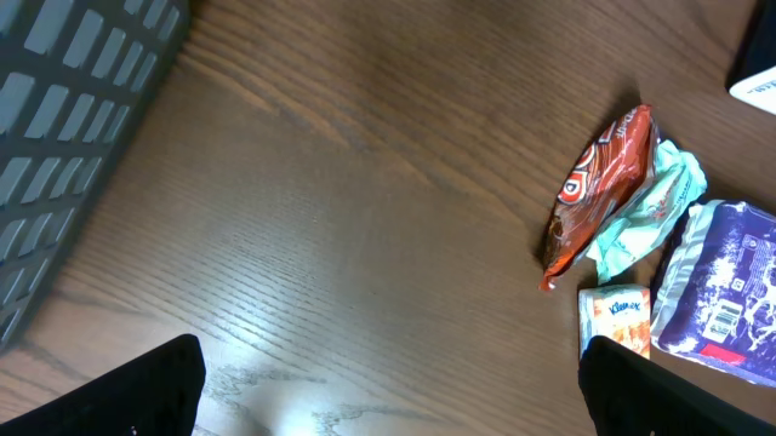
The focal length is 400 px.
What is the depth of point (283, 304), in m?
0.317
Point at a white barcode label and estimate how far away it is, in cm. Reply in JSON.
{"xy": [725, 315], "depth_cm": 30.2}
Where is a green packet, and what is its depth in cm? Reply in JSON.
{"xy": [634, 231], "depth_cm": 30.2}
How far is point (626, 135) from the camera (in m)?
0.304
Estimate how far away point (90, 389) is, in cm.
6.6
